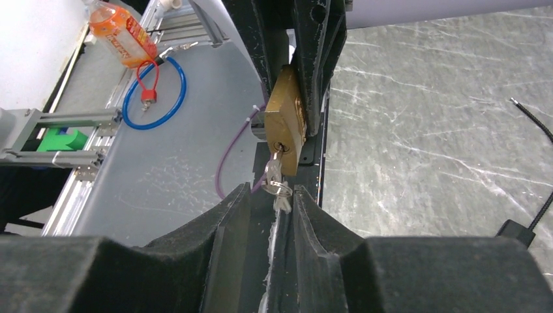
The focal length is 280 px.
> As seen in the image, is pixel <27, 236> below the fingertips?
Yes.
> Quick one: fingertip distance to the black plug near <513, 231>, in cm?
Close to 39.7 cm.
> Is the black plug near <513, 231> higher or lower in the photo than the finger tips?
The black plug near <513, 231> is lower in the photo.
